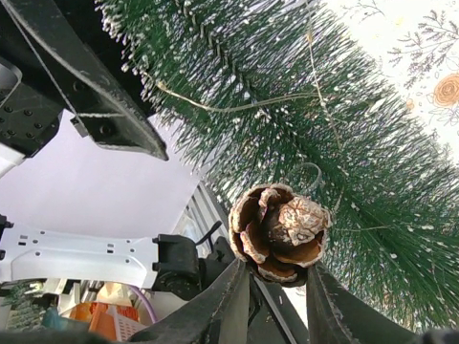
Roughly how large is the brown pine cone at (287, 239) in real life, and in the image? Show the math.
Physical size ≈ 3.4 cm
Endpoints: (233, 205), (319, 260)
Apparent size = √((319 - 233)² + (260 - 205)²) = 102 px
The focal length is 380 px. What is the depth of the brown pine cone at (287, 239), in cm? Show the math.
Distance = focal length · physical size / apparent size = 380 · 3.4 / 102 = 12.7 cm
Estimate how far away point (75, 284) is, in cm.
146.2
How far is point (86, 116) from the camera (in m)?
0.233
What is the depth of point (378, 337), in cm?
7.2
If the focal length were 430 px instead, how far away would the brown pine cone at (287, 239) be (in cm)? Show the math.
Distance = focal length · physical size / apparent size = 430 · 3.4 / 102 = 14.3 cm
